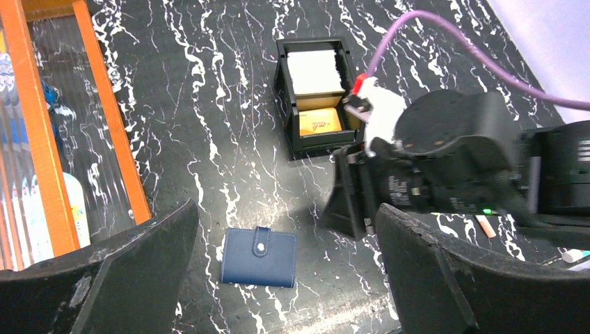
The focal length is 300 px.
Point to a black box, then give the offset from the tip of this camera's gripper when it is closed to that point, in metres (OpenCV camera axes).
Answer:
[286,97], offset (-0.002, -0.136, 0.344)

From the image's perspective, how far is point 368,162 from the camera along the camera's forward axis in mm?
302

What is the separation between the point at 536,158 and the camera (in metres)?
0.214

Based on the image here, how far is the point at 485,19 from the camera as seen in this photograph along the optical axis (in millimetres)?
698

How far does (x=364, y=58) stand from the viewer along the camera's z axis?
60.0 cm

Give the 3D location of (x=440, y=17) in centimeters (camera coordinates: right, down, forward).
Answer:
(34.3, -34.7, 67.6)

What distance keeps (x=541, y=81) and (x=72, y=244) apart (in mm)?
894

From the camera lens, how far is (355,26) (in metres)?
0.625

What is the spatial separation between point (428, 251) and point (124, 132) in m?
0.471

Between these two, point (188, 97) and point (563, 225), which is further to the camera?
point (188, 97)

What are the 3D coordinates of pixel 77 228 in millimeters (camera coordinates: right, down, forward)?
(-283, 78, 397)

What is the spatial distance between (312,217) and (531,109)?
0.539 metres

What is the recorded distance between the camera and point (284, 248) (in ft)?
1.434

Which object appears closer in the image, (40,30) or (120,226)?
(120,226)

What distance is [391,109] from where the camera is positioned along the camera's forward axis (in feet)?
0.976

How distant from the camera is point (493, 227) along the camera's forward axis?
52.3 centimetres

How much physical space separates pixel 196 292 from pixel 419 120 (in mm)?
364

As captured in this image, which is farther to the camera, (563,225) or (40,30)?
(40,30)
